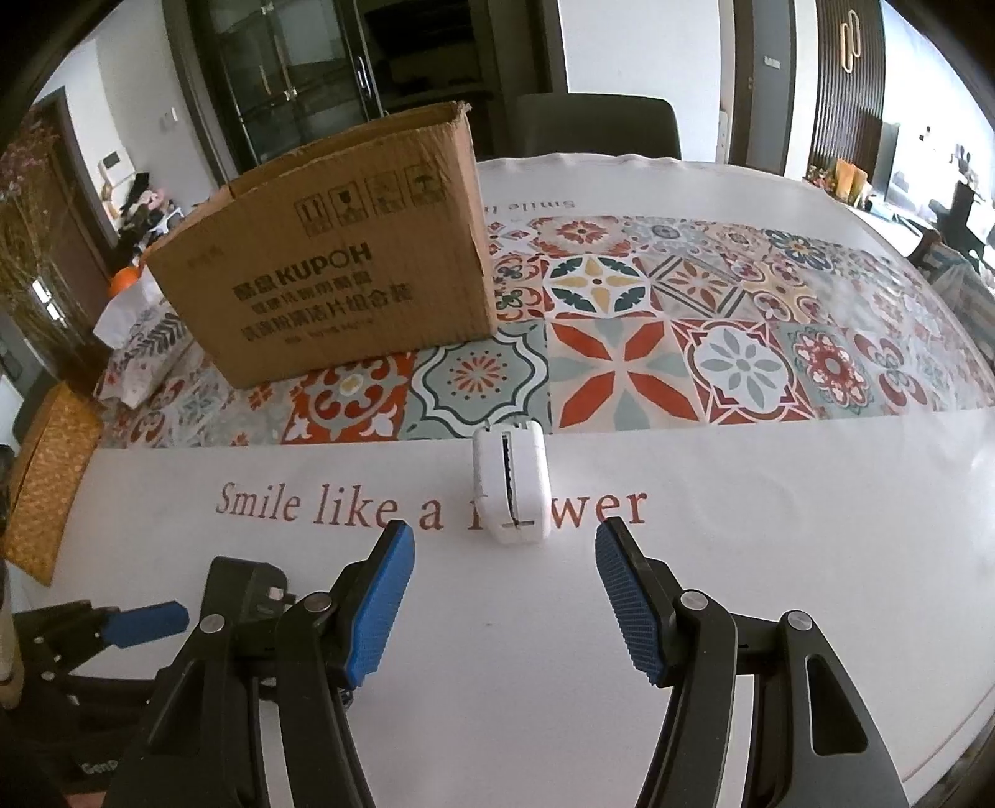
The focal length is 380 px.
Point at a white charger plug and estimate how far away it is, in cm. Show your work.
Pixel: (512, 485)
Opposite edges: (473, 483), (549, 480)
Apparent span = sqrt((549 - 473)^2 + (483 - 480)^2) = 76 px
Physical span ≈ 3.0 cm
Distance from the camera = focal length * physical span / apparent span = 380 * 3.0 / 76 = 15.0 cm
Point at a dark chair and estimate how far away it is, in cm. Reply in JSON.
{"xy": [597, 128], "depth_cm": 61.4}
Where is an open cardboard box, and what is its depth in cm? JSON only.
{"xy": [336, 249], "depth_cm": 18.9}
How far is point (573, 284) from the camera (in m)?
0.293
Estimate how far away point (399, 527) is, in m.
0.110
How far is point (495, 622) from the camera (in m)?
0.157
